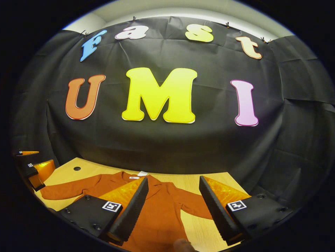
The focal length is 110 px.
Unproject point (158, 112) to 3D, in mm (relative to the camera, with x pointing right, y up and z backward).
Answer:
(-43, 75, -536)

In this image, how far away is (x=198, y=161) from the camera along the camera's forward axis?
59.4cm

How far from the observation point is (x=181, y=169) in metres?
0.62

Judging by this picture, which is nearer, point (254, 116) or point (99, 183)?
point (99, 183)

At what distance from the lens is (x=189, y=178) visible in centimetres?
57.4

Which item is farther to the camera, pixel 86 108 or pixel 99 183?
pixel 86 108

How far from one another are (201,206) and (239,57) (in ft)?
3.47

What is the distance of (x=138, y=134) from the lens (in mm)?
541

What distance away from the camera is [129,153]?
22.61 inches

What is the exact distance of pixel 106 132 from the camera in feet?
1.77

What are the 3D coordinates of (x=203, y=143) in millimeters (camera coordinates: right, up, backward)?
(185, -107, -562)

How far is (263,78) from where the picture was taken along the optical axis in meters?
0.55

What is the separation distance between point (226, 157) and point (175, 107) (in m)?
0.46

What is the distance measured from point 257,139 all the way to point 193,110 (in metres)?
0.51

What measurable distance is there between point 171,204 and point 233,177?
0.53 meters

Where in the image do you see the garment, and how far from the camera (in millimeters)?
[160, 210], 304 millimeters

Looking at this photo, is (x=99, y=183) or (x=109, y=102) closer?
(x=99, y=183)

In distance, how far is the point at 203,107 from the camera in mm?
542
